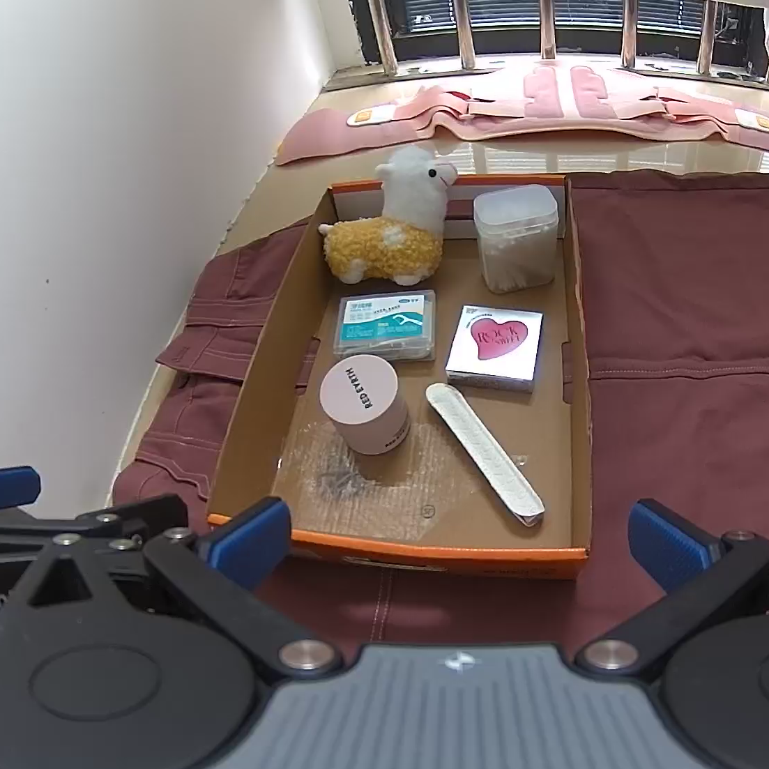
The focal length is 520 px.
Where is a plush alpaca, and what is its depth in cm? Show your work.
Location: (397, 245)
Edges: (344, 282), (455, 169)
Size in pixels = √((455 − 344)² + (282 − 169)²) = 158 px
True size ≈ 13.6 cm
Depth = focal length × true size / size in pixels = 520 × 13.6 / 158 = 44.8 cm
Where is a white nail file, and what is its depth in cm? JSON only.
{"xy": [509, 484], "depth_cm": 33.4}
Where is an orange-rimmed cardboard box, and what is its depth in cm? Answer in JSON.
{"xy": [413, 507], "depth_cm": 34.7}
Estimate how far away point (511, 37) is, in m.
0.750
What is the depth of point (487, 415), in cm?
38.2
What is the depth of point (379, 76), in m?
0.773
